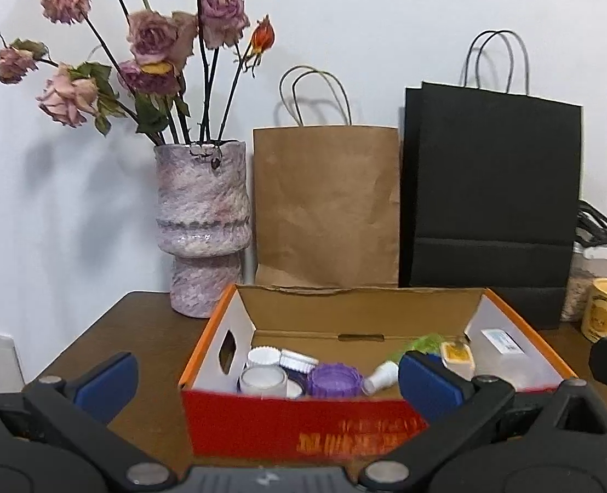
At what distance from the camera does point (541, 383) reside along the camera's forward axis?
1.054 ft

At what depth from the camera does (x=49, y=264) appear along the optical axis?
0.666 m

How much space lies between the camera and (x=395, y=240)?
1.811ft

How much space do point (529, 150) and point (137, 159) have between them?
0.585 m

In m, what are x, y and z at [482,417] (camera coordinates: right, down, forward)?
(0.039, 0.036, 0.077)

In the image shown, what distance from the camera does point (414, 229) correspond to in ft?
1.663

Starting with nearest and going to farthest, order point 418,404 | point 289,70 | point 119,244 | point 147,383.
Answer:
1. point 418,404
2. point 147,383
3. point 289,70
4. point 119,244

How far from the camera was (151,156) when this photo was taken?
60.9cm

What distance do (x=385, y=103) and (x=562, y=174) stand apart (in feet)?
0.912

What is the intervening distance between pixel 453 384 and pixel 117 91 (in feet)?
1.845

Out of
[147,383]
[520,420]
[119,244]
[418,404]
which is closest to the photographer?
[520,420]

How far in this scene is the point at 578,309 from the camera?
52.8cm

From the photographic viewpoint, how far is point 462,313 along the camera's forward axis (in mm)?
498

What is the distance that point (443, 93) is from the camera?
0.472 meters

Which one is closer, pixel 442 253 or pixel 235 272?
pixel 442 253

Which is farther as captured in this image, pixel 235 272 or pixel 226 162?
pixel 235 272

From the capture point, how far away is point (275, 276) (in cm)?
58.5

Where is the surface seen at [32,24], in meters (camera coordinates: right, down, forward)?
(-0.487, -0.416, 0.544)

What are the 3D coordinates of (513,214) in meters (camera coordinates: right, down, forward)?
(0.281, -0.043, 0.495)

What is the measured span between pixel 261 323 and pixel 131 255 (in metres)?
0.293

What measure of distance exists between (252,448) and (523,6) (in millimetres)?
717

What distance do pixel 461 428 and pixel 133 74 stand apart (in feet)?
1.421

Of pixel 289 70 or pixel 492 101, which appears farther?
pixel 289 70
